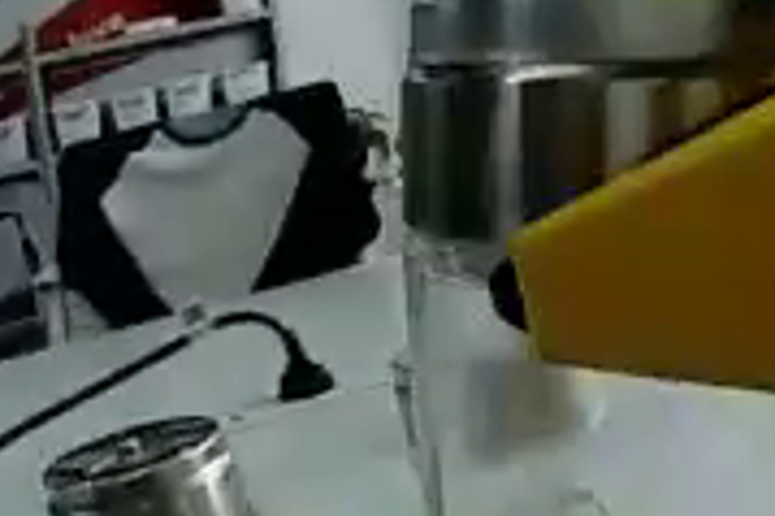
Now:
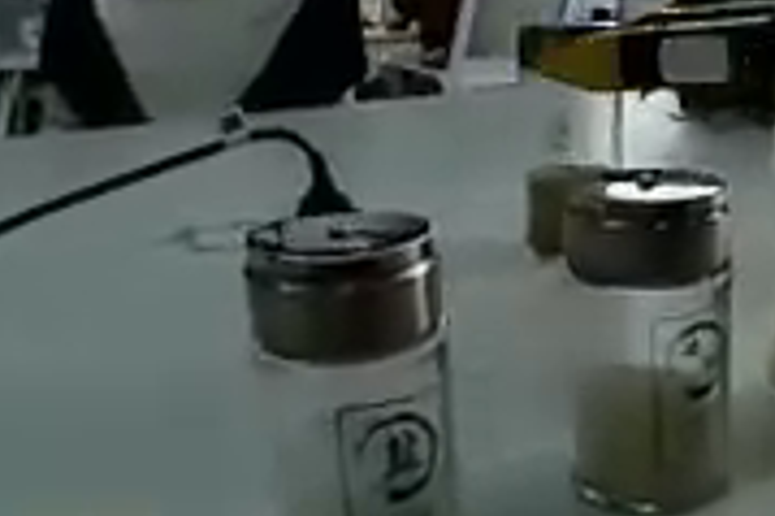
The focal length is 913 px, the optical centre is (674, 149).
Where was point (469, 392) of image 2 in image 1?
out of view
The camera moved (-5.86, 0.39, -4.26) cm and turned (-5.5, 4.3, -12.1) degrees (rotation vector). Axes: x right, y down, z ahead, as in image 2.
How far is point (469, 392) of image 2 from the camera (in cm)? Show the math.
In image 1: out of view, so can't triangulate
Depth by eye: about 31.0 cm
